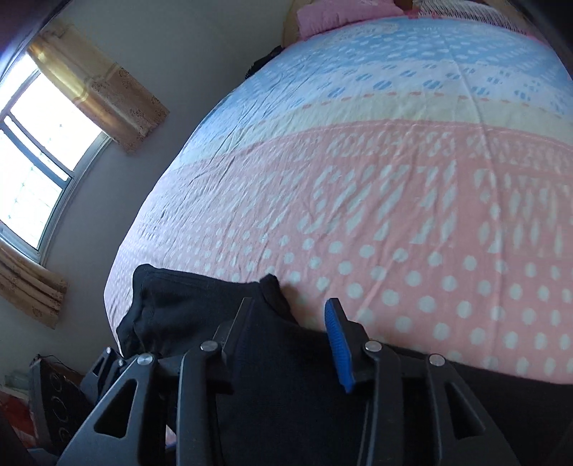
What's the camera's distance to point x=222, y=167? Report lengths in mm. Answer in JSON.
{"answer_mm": 334}
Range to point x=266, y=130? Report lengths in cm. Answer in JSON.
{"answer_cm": 32.3}
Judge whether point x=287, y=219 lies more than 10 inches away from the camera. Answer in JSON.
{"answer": false}
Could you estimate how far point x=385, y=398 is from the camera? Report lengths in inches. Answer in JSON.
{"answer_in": 1.8}
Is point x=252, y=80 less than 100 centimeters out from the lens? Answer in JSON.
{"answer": true}
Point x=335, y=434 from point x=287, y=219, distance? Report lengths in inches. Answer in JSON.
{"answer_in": 6.8}
